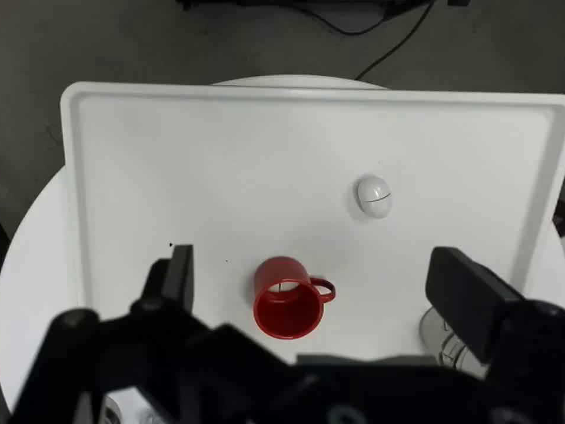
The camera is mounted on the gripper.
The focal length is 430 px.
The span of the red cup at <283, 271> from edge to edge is 0.111m.
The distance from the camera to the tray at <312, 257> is 0.629m.
